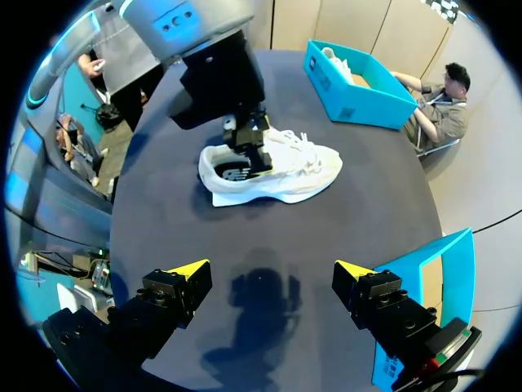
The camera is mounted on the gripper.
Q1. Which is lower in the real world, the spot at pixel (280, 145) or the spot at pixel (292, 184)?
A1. The spot at pixel (292, 184).

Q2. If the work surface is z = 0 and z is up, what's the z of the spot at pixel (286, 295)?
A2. 0.000 m.

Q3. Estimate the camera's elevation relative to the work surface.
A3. 0.334 m.

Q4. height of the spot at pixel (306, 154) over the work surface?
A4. 0.086 m.

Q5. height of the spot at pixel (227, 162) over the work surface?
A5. 0.049 m.

